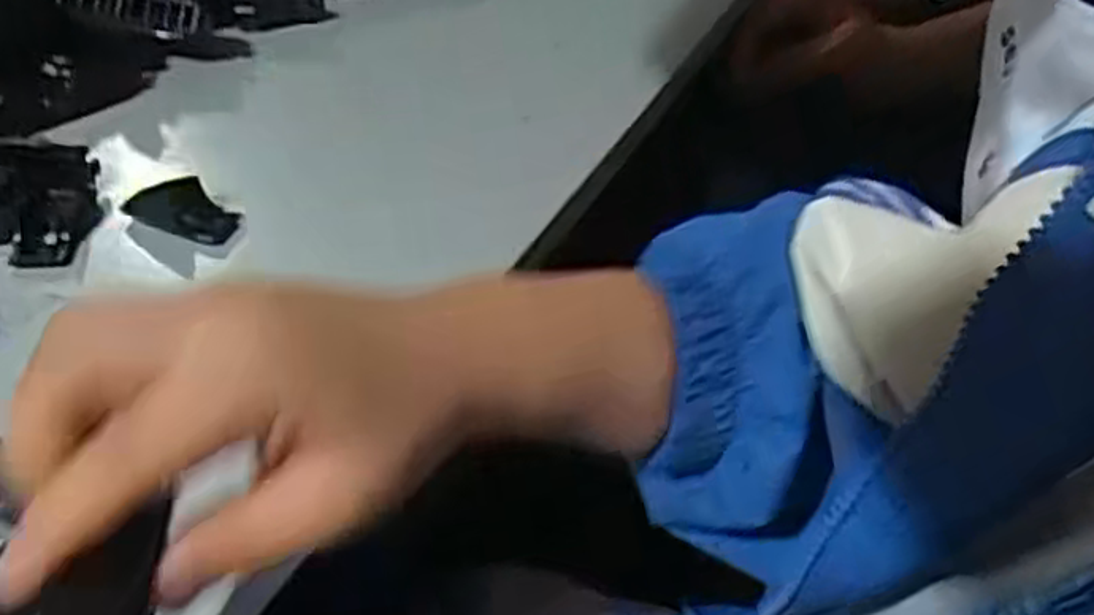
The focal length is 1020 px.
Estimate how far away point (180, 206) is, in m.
0.361
